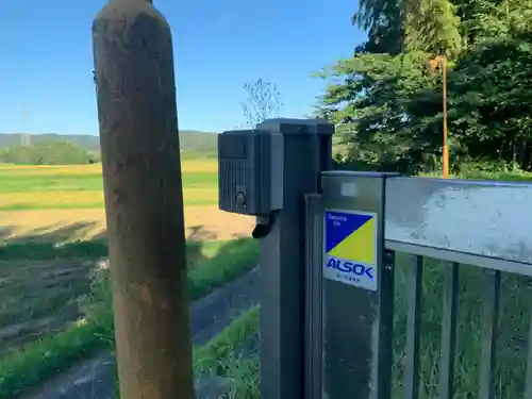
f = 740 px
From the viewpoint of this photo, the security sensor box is 1.5 m away.
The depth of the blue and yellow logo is 1.5 m.
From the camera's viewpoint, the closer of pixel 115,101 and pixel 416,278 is pixel 115,101.
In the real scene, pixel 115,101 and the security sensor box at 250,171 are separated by 0.4 m, point to point.
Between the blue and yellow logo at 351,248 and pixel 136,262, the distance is 0.5 m.
